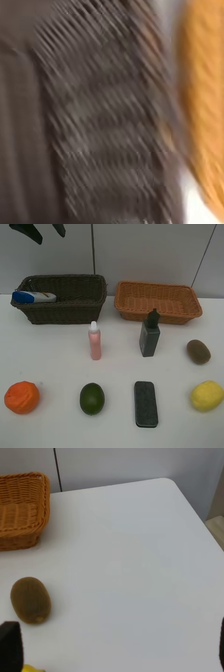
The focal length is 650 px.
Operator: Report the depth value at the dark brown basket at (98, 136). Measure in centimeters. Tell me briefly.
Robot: I'd say 38.9 cm.
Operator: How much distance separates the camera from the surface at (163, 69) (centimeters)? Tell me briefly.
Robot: Estimated at 34.7 cm.
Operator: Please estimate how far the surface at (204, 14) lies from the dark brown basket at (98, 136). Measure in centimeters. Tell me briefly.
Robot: About 10.0 cm, straight-line.
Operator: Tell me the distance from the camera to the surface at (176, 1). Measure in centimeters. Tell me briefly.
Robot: It's about 47.5 cm away.
